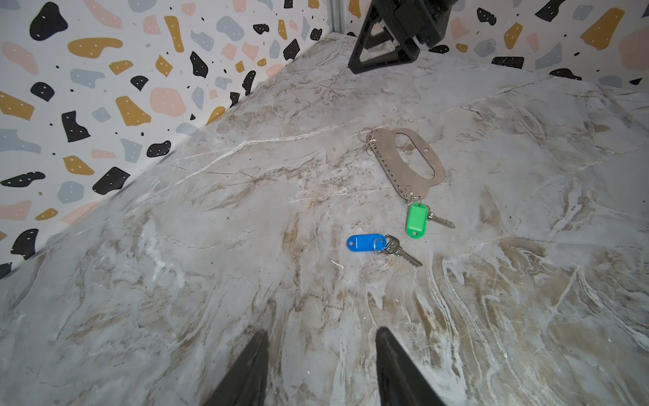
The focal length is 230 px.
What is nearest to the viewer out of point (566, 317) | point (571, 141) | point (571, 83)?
point (566, 317)

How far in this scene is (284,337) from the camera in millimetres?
250

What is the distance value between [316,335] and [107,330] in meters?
0.266

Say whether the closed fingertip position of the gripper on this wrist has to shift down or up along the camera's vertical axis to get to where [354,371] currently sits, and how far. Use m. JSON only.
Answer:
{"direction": "down", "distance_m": 0.094}

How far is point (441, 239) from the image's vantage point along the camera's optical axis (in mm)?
280

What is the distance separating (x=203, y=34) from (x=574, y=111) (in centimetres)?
64.9

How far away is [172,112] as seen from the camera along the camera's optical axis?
0.457 meters

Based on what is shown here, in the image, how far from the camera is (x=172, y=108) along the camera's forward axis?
17.85 inches

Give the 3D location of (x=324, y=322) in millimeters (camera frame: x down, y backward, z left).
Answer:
(112, -252, -5)

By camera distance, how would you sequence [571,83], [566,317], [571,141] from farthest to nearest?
[571,83], [571,141], [566,317]

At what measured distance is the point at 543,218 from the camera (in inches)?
10.81

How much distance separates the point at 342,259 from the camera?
0.937ft

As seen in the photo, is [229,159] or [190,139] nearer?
[229,159]

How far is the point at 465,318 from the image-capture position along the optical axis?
0.766 ft

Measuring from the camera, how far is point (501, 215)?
0.284m

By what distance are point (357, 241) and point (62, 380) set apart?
0.379 m

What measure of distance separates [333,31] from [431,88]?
1.265 ft

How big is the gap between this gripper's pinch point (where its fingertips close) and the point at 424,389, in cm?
4.3

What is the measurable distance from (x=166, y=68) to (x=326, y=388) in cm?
54.0

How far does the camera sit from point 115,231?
0.366 metres

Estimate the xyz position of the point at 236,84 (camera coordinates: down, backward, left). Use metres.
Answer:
(-0.281, -0.527, 0.195)

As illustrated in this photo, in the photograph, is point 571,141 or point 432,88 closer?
point 571,141

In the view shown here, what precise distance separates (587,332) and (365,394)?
21.7cm

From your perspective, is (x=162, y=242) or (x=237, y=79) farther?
(x=237, y=79)

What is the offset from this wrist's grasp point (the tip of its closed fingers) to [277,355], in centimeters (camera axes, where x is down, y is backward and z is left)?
(9.0, -14.8, 4.4)

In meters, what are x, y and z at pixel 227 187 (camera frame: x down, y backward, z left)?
(-0.040, -0.379, 0.154)

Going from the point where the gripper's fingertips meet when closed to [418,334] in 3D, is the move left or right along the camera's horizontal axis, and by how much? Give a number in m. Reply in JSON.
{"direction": "right", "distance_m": 0.102}
